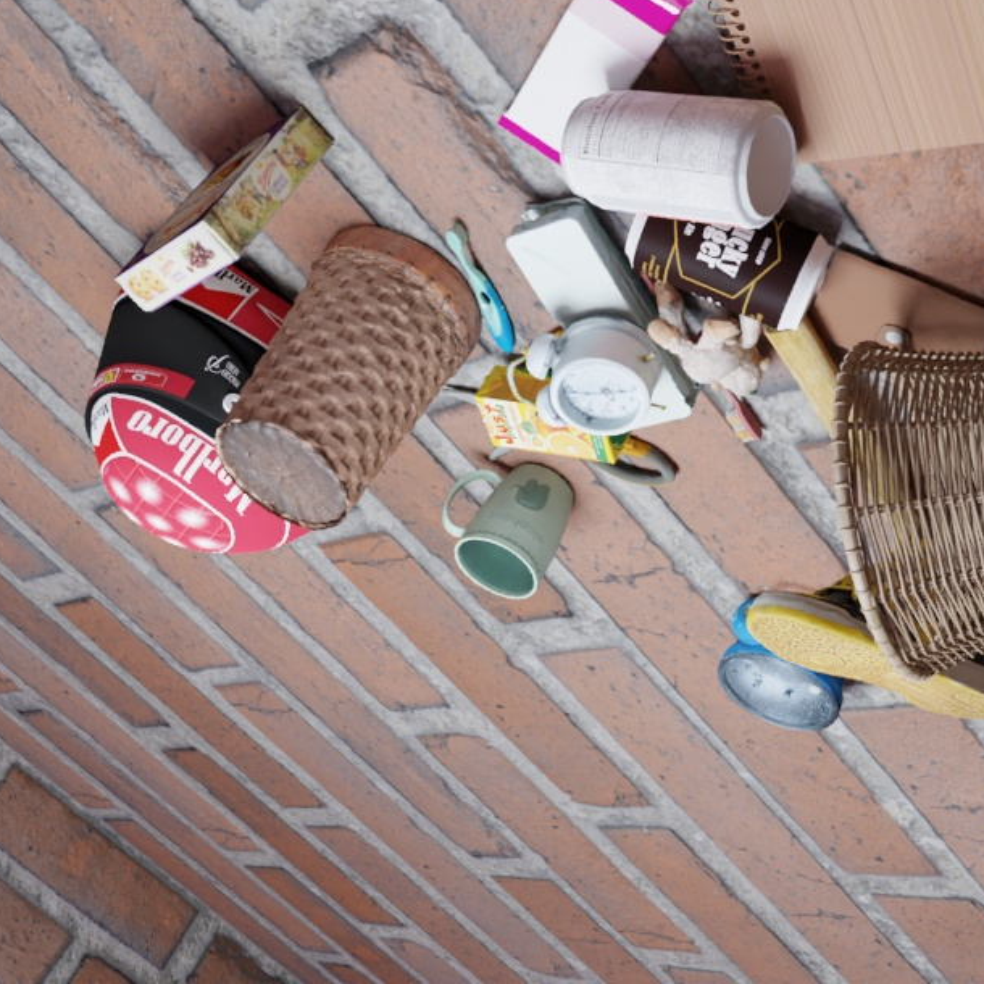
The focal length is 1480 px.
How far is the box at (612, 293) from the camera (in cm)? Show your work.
Edge pixels: (567, 197), (621, 433)
Real size: about 18.4 cm
Size in pixels = sqrt((621 - 567)^2 + (433 - 197)^2) = 242 px
Distance from the camera = focal length * real size / size in pixels = 1480 * 18.4 / 242 = 112.5 cm
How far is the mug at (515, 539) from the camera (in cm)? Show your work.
Edge pixels: (523, 463), (522, 599)
Real size: about 12.4 cm
Size in pixels = sqrt((523 - 522)^2 + (599 - 463)^2) = 136 px
Distance from the camera = focal length * real size / size in pixels = 1480 * 12.4 / 136 = 134.9 cm
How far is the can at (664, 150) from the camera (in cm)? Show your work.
Edge pixels: (562, 139), (793, 170)
Real size: about 14.8 cm
Size in pixels = sqrt((793 - 562)^2 + (170 - 139)^2) = 233 px
Distance from the camera = focal length * real size / size in pixels = 1480 * 14.8 / 233 = 94.0 cm
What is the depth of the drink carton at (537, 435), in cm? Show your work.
Edge pixels: (488, 371), (613, 461)
Real size: about 12.8 cm
Size in pixels = sqrt((613 - 488)^2 + (461 - 371)^2) = 154 px
Distance from the camera = focal length * real size / size in pixels = 1480 * 12.8 / 154 = 123.0 cm
